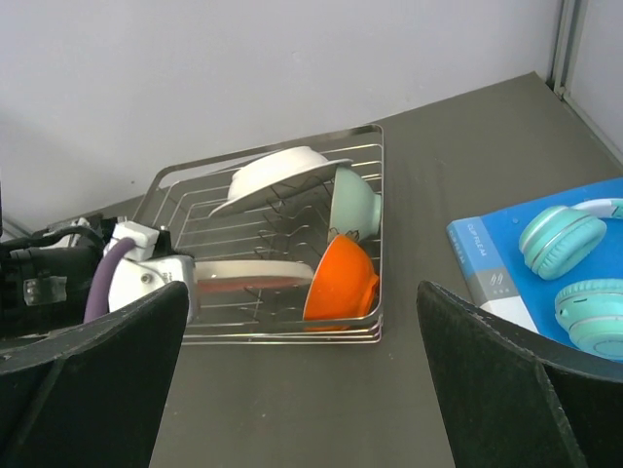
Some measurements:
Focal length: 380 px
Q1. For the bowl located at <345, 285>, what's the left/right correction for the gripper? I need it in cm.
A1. right 4.0

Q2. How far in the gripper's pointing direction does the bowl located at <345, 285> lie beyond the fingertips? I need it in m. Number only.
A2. 0.141

